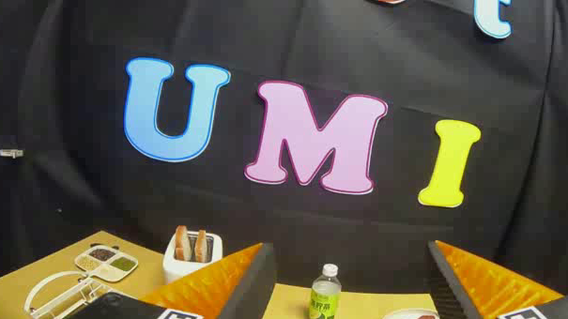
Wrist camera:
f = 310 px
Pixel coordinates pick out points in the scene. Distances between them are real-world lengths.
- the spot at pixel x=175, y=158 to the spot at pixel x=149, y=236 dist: 32 centimetres
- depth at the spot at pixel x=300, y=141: 81 centimetres
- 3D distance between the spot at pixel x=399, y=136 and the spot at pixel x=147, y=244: 87 centimetres
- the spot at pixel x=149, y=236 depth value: 89 centimetres
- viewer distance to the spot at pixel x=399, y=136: 80 centimetres
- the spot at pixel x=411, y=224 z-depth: 84 centimetres
